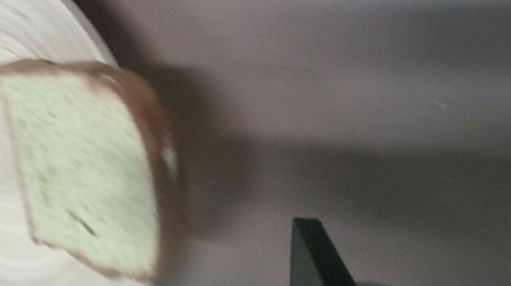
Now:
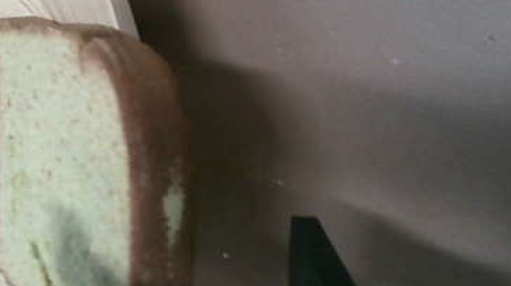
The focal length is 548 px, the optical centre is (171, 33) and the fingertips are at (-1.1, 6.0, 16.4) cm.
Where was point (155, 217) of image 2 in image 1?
[159, 169]
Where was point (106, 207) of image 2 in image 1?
[132, 170]
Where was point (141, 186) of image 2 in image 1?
[148, 153]
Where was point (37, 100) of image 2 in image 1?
[56, 118]
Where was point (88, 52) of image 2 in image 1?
[100, 84]
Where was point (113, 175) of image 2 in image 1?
[133, 151]
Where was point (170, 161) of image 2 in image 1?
[163, 135]
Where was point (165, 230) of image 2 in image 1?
[167, 175]
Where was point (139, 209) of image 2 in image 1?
[149, 166]
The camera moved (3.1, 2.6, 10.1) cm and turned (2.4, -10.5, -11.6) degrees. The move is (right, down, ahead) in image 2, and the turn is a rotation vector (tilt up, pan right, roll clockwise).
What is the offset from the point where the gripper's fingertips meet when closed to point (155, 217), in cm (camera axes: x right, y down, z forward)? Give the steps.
Same point in image 1: (159, 169)
Lens distortion: small
Corrected for the turn = (159, 169) rotated by (-2.4, 10.5, 11.6) degrees = (230, 200)
Disparity in x = 230 - 155 = 75 px
Pixels from centre = 230 - 171 = 59 px
Depth = (focal length * move right - pixels from centre * move ahead) / disparity = (548 * 3.1 - 59 * 10.1) / 75 = (1698.8 - 595.9) / 75 = 1102.9 / 75 = 14.7 cm
Right of the camera = (x - centre x) * depth / focal length = (155 - 171) * 14.7 / 548 = -0.4 cm
Down from the camera = (y - centre y) * depth / focal length = (217 - 33) * 14.7 / 548 = 4.9 cm
From the fingertips = (right, down, depth) - fingertips = (-0.4, 4.9, 14.7) - (-1.1, 6.0, 16.4) = (0.7, -1.1, -1.7) cm
Between the fingers? maybe
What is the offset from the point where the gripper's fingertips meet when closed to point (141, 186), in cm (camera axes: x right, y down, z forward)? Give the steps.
Same point in image 1: (148, 153)
Lens distortion: small
Corrected for the turn = (148, 153) rotated by (-2.4, 10.5, 11.6) degrees = (222, 181)
Disparity in x = 222 - 141 = 81 px
Pixels from centre = 222 - 171 = 51 px
Depth = (focal length * move right - pixels from centre * move ahead) / disparity = (548 * 3.1 - 51 * 10.1) / 81 = (1698.8 - 515.1) / 81 = 1183.7 / 81 = 14.6 cm
Right of the camera = (x - centre x) * depth / focal length = (141 - 171) * 14.6 / 548 = -0.8 cm
Down from the camera = (y - centre y) * depth / focal length = (186 - 33) * 14.6 / 548 = 4.1 cm
From the fingertips = (right, down, depth) - fingertips = (-0.8, 4.1, 14.6) - (-1.1, 6.0, 16.4) = (0.3, -1.9, -1.8) cm
Between the fingers? no
